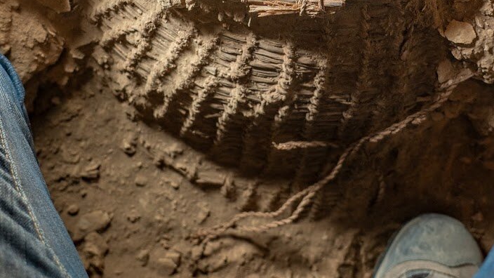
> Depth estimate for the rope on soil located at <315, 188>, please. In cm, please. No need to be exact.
96
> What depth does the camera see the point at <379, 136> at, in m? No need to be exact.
0.91
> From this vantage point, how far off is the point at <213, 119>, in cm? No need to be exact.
91
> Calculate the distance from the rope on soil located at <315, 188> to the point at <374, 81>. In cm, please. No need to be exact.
16
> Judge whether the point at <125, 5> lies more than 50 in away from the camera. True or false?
false
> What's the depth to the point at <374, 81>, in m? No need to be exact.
0.86
